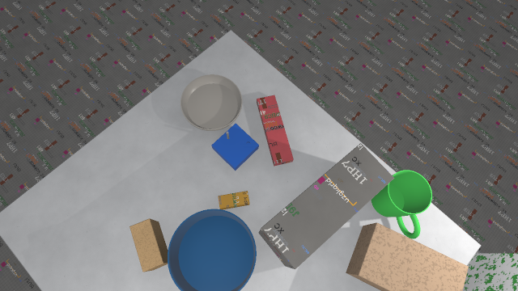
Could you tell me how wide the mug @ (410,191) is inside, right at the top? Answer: 3 in
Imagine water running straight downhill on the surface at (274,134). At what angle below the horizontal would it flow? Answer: 0 deg
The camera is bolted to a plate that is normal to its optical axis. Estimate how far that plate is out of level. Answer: 19 deg
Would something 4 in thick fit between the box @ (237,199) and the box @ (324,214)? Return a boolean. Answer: False
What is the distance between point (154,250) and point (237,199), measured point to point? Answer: 7 in
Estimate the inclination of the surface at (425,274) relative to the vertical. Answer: 90 deg
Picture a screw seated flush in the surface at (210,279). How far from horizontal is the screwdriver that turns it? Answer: 90 deg
